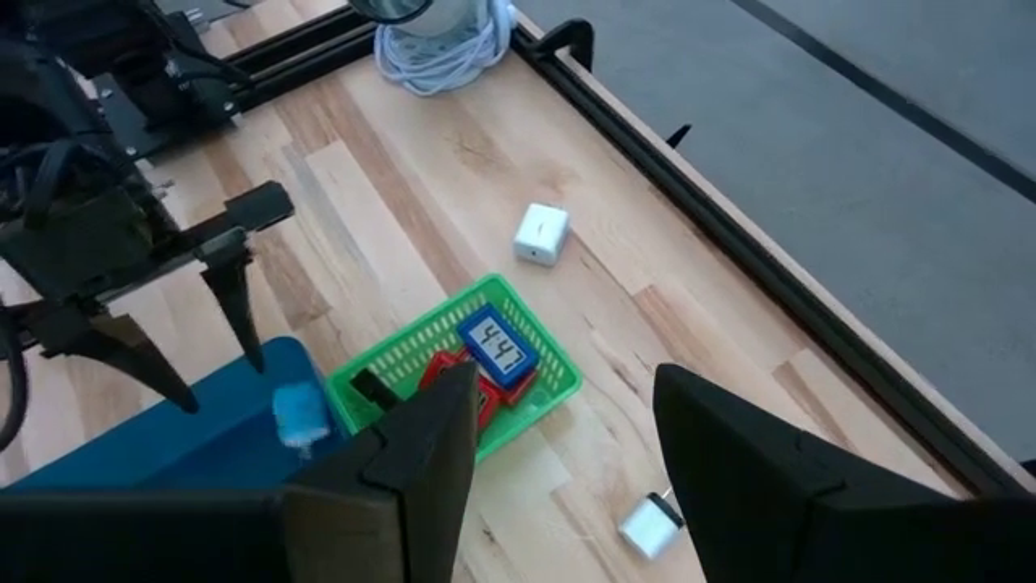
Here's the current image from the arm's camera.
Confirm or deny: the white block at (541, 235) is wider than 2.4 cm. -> Yes
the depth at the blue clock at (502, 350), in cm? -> Around 40.8 cm
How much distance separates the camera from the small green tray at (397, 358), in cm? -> Around 40.5 cm
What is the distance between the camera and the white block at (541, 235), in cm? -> Around 46.1 cm
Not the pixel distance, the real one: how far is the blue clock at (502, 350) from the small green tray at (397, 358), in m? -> Around 0.081 m
